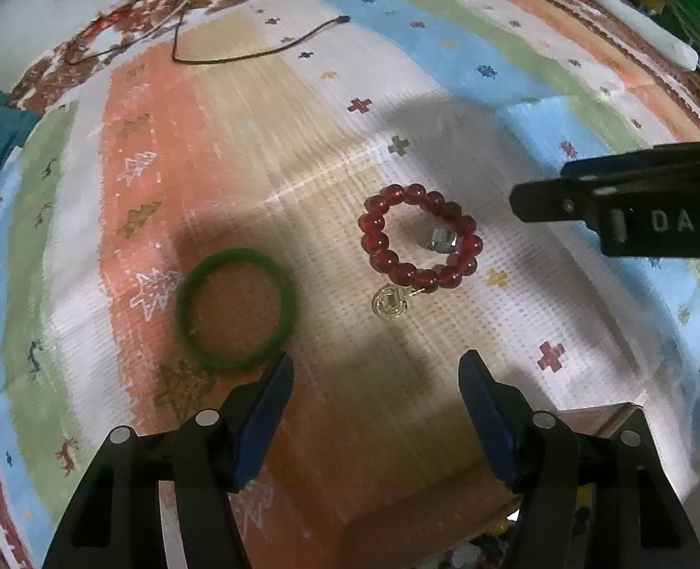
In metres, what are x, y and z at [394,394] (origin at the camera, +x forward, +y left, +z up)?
(0.156, -0.022, -0.057)

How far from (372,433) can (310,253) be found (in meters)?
0.106

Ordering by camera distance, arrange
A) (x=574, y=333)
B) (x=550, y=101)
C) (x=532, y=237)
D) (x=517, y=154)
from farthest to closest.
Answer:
(x=550, y=101) > (x=517, y=154) > (x=532, y=237) > (x=574, y=333)

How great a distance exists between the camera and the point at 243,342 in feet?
0.551

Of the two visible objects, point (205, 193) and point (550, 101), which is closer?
point (205, 193)

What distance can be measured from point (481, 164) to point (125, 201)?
0.904ft

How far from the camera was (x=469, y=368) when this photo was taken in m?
0.106

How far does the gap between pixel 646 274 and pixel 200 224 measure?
0.328 meters

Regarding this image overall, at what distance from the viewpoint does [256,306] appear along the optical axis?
0.176 m

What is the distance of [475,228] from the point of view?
0.611ft

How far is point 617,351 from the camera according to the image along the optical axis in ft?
0.486

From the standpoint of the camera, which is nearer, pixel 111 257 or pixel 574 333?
pixel 574 333

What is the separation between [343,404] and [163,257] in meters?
0.147

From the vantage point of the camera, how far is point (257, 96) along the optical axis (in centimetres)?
24.1

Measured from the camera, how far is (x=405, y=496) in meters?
0.136

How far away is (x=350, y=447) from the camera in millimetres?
147

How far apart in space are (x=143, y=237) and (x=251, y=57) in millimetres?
224

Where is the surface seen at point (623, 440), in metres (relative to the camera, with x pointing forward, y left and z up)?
(0.054, -0.072, -0.043)

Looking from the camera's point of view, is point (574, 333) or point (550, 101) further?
point (550, 101)

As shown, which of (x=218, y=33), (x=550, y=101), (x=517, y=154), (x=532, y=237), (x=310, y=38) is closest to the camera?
(x=532, y=237)

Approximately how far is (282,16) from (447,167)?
33.0cm

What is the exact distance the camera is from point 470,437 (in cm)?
14.6

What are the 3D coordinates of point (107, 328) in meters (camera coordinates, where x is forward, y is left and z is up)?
(0.169, 0.164, -0.030)
